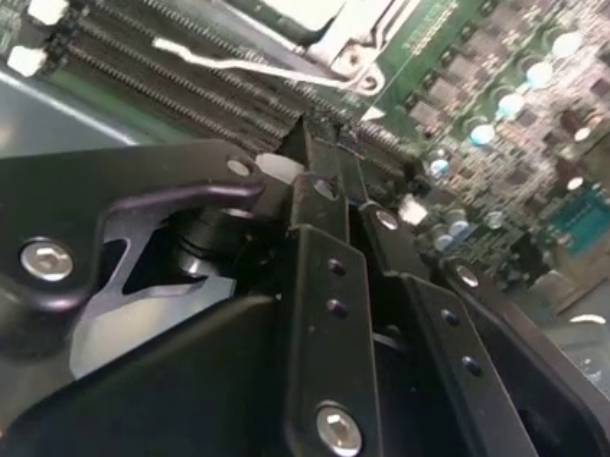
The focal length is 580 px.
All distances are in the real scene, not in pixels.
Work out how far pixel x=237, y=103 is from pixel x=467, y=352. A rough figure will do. 6 inches
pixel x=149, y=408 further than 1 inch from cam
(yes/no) yes
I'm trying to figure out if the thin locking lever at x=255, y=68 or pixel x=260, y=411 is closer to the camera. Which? pixel x=260, y=411
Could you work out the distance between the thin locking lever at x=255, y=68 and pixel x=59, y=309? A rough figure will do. 6 inches
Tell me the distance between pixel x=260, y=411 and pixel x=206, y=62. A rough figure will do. 6 inches
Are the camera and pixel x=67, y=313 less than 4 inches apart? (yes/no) yes
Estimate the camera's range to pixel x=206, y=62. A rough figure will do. 8 inches
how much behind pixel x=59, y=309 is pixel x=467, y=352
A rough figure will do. 1 inch
